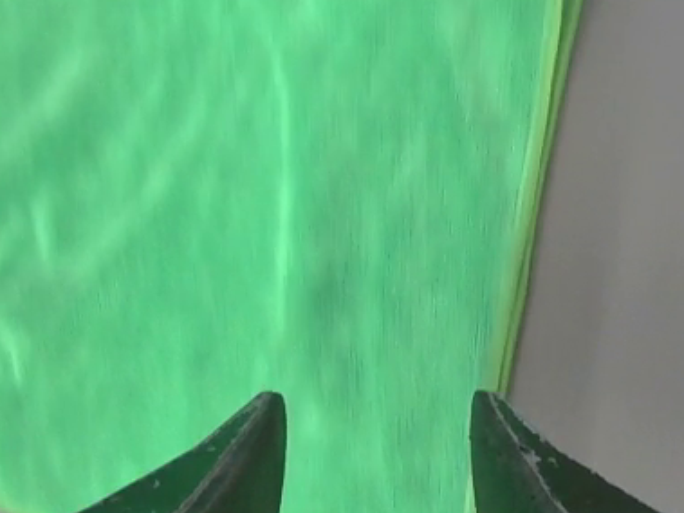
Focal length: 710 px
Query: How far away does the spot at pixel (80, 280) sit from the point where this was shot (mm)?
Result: 299 mm
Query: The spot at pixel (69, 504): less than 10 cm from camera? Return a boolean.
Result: false
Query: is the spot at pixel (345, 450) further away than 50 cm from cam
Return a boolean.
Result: false
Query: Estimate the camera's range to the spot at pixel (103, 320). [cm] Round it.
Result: 29 cm
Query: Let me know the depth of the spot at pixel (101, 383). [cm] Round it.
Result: 29 cm
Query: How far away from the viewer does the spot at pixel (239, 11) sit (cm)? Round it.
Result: 27 cm
